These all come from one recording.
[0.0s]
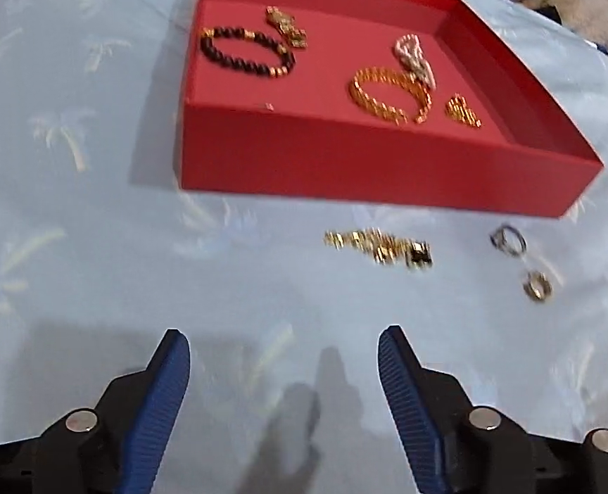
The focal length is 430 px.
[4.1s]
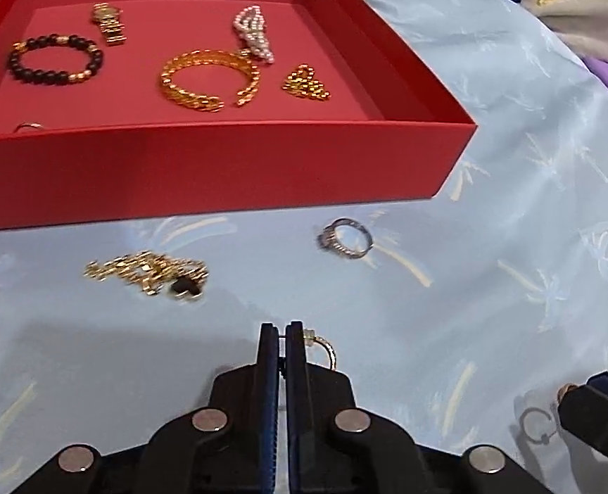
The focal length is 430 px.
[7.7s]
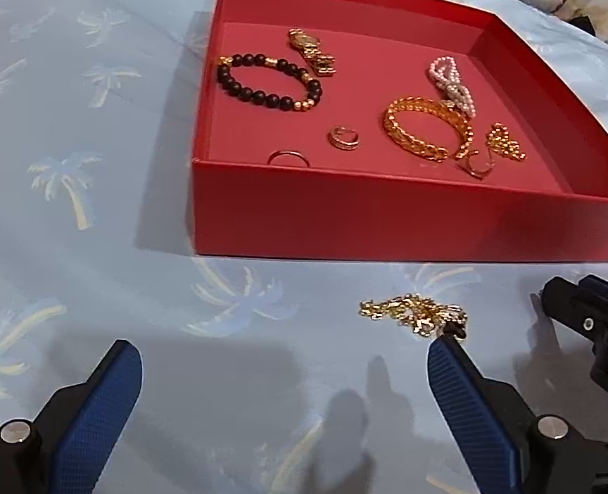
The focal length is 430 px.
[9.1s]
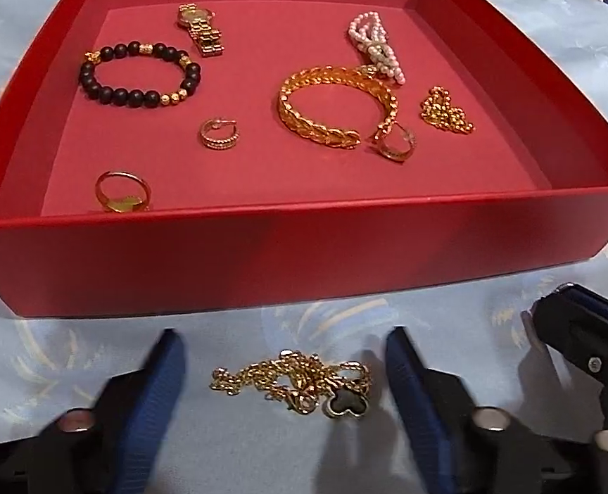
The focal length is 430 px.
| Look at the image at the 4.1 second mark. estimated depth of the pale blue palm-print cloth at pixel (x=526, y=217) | 235mm |
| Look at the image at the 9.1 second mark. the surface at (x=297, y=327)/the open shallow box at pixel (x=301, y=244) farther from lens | the surface at (x=297, y=327) |
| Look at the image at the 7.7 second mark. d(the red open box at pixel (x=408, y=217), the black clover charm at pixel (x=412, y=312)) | 40mm |
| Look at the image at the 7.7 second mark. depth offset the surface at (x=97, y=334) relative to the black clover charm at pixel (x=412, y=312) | -33mm |
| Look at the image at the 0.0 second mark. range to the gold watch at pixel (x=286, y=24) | 310mm |
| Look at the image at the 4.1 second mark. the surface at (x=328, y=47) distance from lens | 299mm |
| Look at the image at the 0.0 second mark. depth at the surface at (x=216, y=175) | 186mm |
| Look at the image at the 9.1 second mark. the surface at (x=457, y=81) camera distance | 238mm |
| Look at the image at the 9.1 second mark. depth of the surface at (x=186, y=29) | 235mm |
